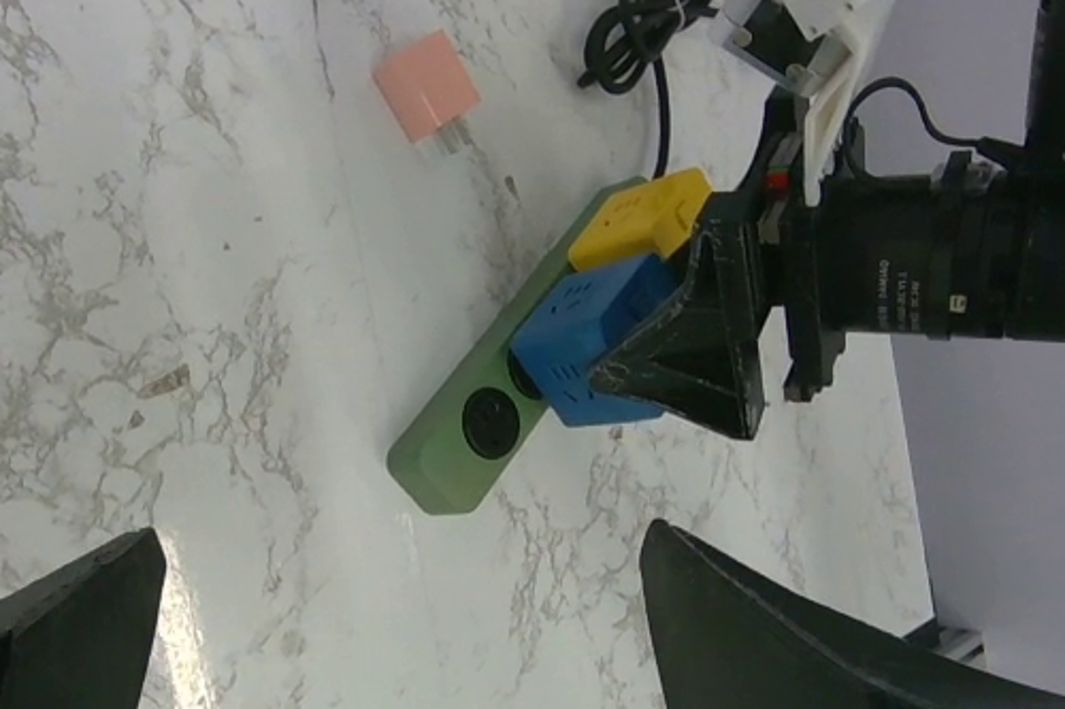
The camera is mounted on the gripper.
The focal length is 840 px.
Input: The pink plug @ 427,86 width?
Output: Around 4.4 cm.
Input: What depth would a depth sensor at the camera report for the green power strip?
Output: Around 42.4 cm.
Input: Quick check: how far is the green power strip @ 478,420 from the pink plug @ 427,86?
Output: Around 17.3 cm.
